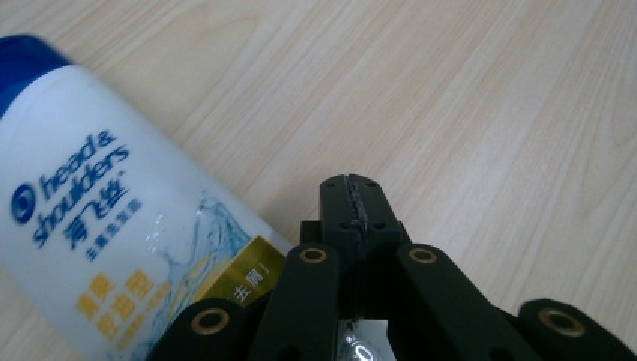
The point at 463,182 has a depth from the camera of 139 mm.
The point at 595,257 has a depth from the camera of 137 mm.
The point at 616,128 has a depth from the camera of 155 mm.
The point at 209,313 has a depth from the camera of 58 mm.
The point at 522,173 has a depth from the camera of 143 mm.
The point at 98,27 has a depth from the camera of 139 mm.
